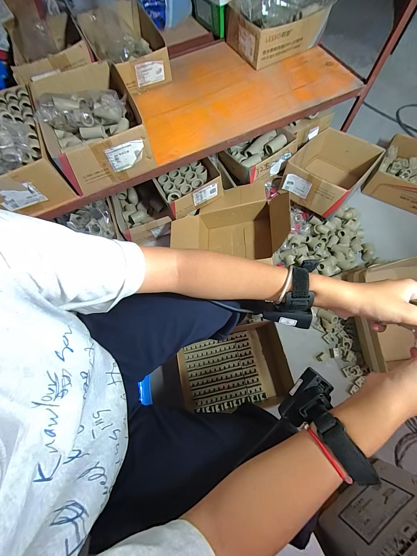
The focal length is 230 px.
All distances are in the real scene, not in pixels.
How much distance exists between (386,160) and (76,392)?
1248 mm

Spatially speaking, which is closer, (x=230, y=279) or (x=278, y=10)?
(x=230, y=279)

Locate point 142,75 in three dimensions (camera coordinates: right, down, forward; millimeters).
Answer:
(-199, -615, 707)

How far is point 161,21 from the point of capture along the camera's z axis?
0.871 metres

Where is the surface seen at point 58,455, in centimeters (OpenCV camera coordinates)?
(-14.1, 16.7, 21.9)

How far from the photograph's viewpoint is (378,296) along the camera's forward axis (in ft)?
0.894

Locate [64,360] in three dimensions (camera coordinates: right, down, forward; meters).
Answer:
(-0.152, 0.087, 0.245)

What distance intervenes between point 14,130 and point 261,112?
638 millimetres

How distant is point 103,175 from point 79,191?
7.5 centimetres

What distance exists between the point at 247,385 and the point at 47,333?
2.028 feet

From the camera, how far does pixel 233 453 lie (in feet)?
1.006

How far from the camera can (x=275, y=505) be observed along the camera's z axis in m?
0.225

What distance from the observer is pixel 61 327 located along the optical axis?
248 mm

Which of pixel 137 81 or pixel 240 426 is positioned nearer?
pixel 240 426

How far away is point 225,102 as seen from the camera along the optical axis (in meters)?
0.695

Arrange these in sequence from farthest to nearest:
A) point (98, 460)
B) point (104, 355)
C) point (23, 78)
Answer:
point (23, 78) → point (104, 355) → point (98, 460)

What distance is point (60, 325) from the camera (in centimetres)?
24.7

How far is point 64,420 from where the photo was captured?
235 millimetres

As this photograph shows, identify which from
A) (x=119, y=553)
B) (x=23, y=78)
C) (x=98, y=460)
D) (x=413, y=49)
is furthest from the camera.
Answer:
(x=413, y=49)

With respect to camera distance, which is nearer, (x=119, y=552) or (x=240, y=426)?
(x=119, y=552)

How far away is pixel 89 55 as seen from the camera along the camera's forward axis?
63.8 centimetres

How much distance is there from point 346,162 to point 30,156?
1055mm

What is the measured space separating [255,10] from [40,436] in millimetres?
1240
